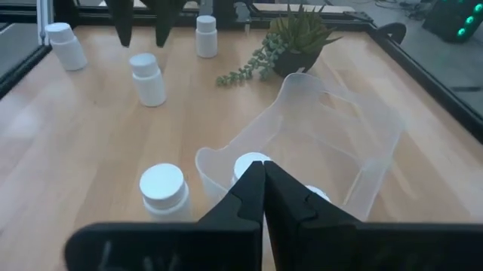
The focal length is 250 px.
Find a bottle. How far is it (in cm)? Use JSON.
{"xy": [64, 41], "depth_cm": 40.0}
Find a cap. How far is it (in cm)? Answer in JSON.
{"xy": [161, 181], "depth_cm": 20.3}
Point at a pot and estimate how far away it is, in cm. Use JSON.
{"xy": [294, 61], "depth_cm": 41.2}
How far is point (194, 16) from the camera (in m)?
0.58
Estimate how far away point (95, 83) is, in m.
0.41
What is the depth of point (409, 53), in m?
0.51
